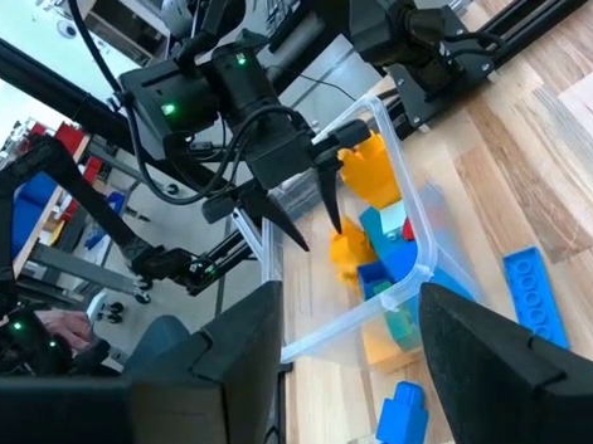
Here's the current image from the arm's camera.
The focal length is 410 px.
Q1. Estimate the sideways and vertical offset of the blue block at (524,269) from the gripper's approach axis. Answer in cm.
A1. 18.6 centimetres to the right, 11.4 centimetres down

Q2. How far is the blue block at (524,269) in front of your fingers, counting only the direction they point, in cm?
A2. About 24.7 centimetres

